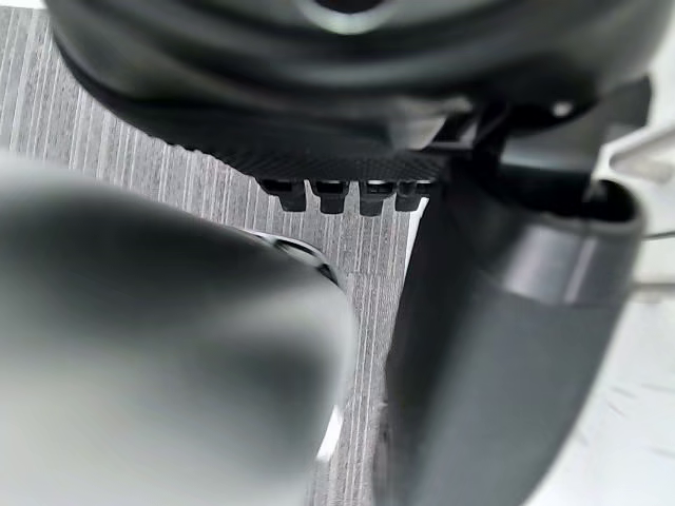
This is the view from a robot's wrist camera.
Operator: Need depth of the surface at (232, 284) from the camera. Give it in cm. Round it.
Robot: Along the camera's viewing axis, the surface at (232, 284) is 13 cm out.
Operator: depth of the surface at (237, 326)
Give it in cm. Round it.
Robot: In camera coordinates, the surface at (237, 326) has a depth of 13 cm.
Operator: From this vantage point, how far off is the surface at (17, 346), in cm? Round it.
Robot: Measured from the camera, the surface at (17, 346) is 8 cm away.
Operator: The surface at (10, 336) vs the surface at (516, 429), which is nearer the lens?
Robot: Weighing the surface at (10, 336) against the surface at (516, 429) for camera distance, the nearer is the surface at (516, 429).
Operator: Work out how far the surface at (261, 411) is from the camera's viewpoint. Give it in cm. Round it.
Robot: Relative to the camera, the surface at (261, 411) sits at a depth of 12 cm.
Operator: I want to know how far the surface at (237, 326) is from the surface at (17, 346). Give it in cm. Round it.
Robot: Straight-line distance, the surface at (237, 326) to the surface at (17, 346): 6 cm.
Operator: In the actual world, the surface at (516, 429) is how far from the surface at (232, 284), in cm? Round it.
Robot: The distance from the surface at (516, 429) to the surface at (232, 284) is 11 cm.
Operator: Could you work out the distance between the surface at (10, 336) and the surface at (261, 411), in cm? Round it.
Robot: The direct distance between the surface at (10, 336) and the surface at (261, 411) works out to 8 cm.
